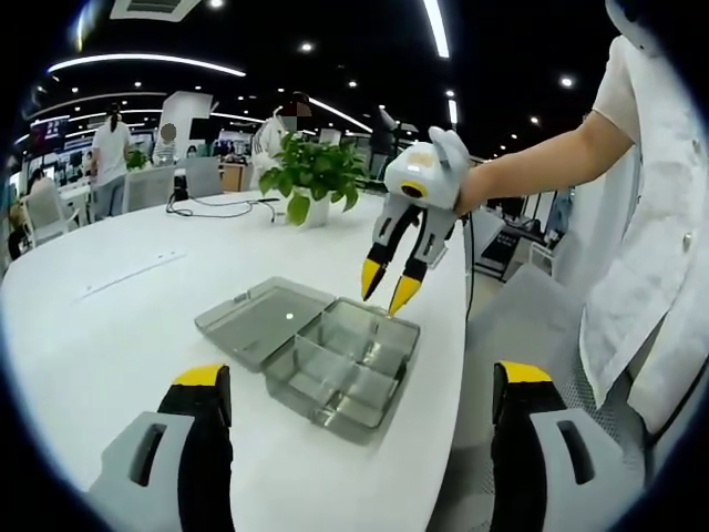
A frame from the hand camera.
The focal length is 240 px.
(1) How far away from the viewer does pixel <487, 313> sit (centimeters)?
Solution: About 34.7 cm.
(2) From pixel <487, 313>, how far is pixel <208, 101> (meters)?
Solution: About 6.155 m.
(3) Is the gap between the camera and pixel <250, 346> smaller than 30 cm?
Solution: Yep.
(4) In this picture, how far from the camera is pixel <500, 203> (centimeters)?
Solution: About 285.9 cm.
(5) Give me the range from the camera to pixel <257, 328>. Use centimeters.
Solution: About 24.9 cm.
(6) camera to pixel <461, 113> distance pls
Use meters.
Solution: About 3.563 m.
